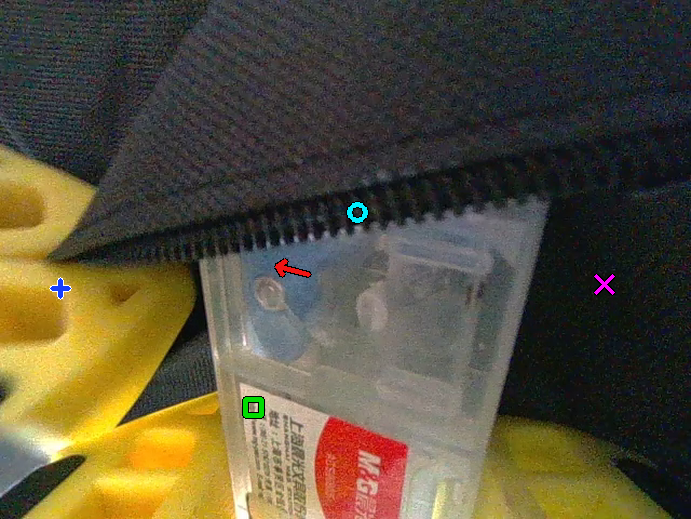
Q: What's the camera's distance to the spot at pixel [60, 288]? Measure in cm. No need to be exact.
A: 7 cm
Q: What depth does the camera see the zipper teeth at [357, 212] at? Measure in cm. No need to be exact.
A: 5 cm
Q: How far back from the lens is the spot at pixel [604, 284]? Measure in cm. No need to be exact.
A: 7 cm
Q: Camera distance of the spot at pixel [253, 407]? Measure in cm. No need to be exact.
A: 7 cm
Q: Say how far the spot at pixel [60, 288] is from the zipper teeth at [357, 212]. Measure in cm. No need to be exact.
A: 5 cm
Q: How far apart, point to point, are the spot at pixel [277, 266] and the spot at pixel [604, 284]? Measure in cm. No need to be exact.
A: 5 cm
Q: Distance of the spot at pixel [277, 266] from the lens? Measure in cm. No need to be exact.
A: 6 cm
